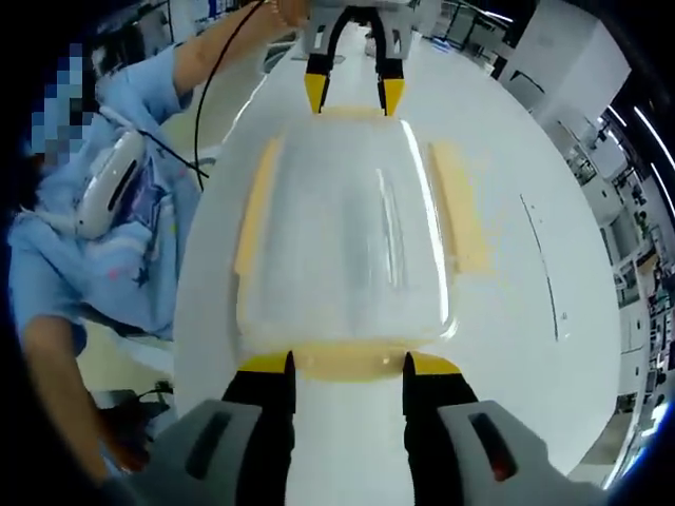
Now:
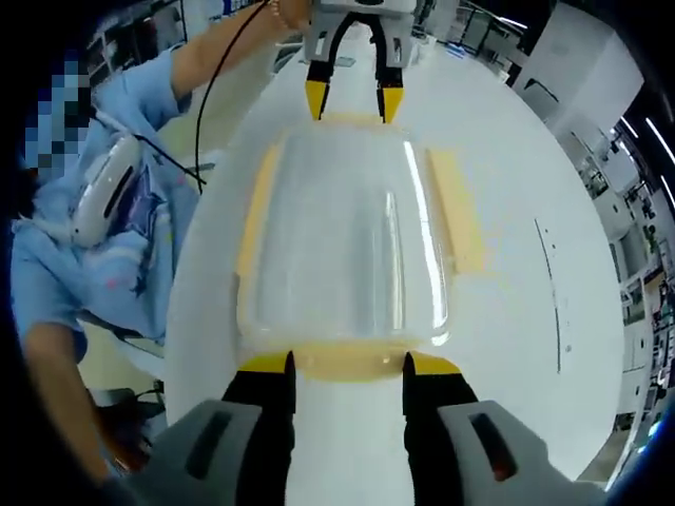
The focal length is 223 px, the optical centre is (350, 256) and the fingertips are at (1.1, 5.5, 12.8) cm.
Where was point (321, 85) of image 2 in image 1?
[320, 78]
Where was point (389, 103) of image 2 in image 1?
[390, 95]
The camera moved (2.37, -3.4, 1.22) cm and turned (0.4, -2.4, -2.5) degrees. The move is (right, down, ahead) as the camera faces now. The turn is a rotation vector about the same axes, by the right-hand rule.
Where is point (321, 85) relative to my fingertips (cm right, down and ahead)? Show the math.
In image 1: (320, 78)
Lens distortion: too large to triangulate
Depth: about 16.6 cm
Right of the camera: about -2.8 cm
Down from the camera: about -16.4 cm
From the fingertips = (right, down, depth) - fingertips = (-2.8, -16.4, 16.6) - (1.1, 5.5, 12.8) = (-3.9, -21.9, 3.8) cm
Would closing now pinch that exact spot? no
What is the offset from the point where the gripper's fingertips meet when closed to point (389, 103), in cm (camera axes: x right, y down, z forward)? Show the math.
In image 1: (390, 95)
Lens distortion: too large to triangulate
Depth: about 18.0 cm
Right of the camera: about 3.9 cm
Down from the camera: about -15.2 cm
From the fingertips = (right, down, depth) - fingertips = (3.9, -15.2, 18.0) - (1.1, 5.5, 12.8) = (2.8, -20.7, 5.2) cm
Would closing now pinch that exact spot? no
